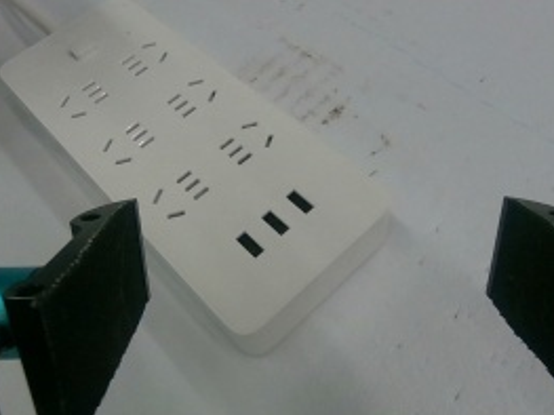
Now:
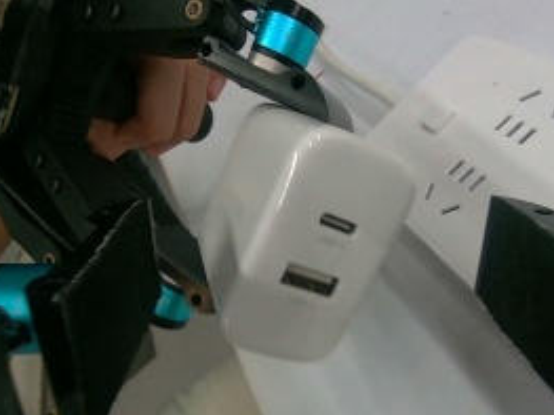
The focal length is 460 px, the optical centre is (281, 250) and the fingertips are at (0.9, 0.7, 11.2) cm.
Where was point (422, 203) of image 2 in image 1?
[58, 109]
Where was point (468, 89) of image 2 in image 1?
[108, 33]
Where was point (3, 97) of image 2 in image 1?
out of view
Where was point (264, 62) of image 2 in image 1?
out of view
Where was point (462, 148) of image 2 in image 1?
[96, 72]
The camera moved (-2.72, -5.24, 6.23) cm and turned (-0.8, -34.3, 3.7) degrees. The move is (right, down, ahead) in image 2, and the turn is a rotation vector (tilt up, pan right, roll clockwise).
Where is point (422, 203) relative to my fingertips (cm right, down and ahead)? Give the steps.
Match in image 1: (58, 109)
Lens distortion: small
Without the rotation = (58, 109) rotated by (0.8, 34.3, -3.7) degrees = (341, 120)
Parallax in y = 120 - 203 = -83 px
Pixels from centre = 120 - 250 = -130 px
Depth = (focal length × move down - pixels from centre × move ahead) / parallax = (460 × (-5.24) - (-130) × 6.23) / (-83) = (-2410.4 - (-809.9)) / (-83) = -1600.5 / (-83) = 19.3 cm
Right of the camera = (x - centre x) × depth / focal length = (422 - 281) × 19.3 / 460 = 5.9 cm
Down from the camera = (y - centre y) × depth / focal length = (203 - 250) × 19.3 / 460 = -2.0 cm
Offset = (right, down, depth) - fingertips = (5.9, -2.0, 19.3) - (0.9, 0.7, 11.2) = (5.0, -2.7, 8.1) cm
If I closed now, would that point be between the fingertips? no
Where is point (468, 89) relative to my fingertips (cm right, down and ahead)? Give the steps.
Match in image 1: (108, 33)
Lens distortion: small
Without the rotation = (108, 33) rotated by (0.8, 34.3, -3.7) degrees = (379, 37)
Parallax in x = 379 - 468 = -89 px
Pixels from centre = 379 - 281 = 98 px
Depth = (focal length × move right - pixels from centre × move ahead) / parallax = (460 × (-2.72) - 98 × 6.23) / (-89) = (-1251.2 - 610.54) / (-89) = -1861.74 / (-89) = 20.9 cm
Right of the camera = (x - centre x) × depth / focal length = (468 - 281) × 20.9 / 460 = 8.5 cm
Down from the camera = (y - centre y) × depth / focal length = (89 - 250) × 20.9 / 460 = -7.3 cm
Offset = (right, down, depth) - fingertips = (8.5, -7.3, 20.9) - (0.9, 0.7, 11.2) = (7.6, -8.0, 9.7) cm
If I closed now, would that point be between the fingertips? no
